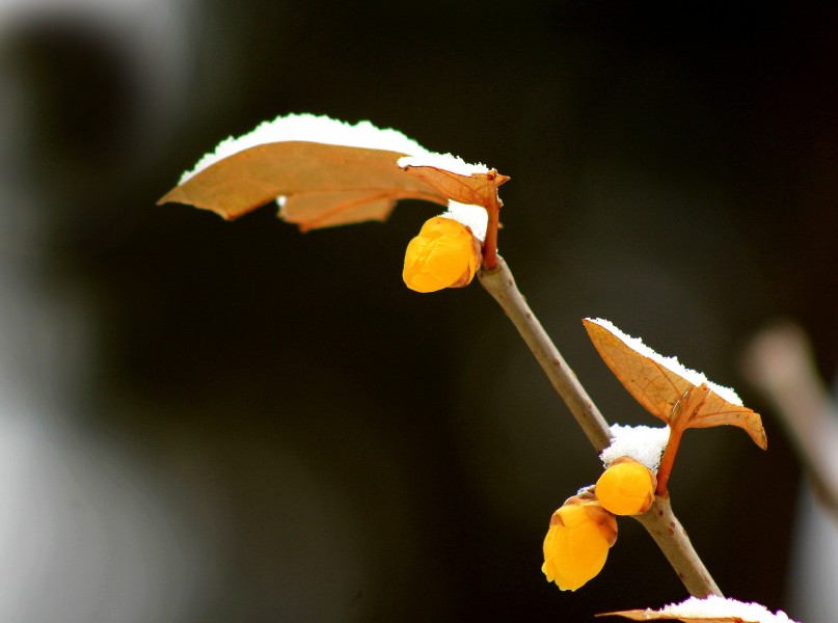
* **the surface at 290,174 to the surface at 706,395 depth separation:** 2.8 cm
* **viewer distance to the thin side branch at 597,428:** 14.6 cm
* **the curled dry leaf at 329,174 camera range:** 16.7 cm
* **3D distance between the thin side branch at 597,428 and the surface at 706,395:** 1.5 cm
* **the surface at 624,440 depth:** 14.8 cm
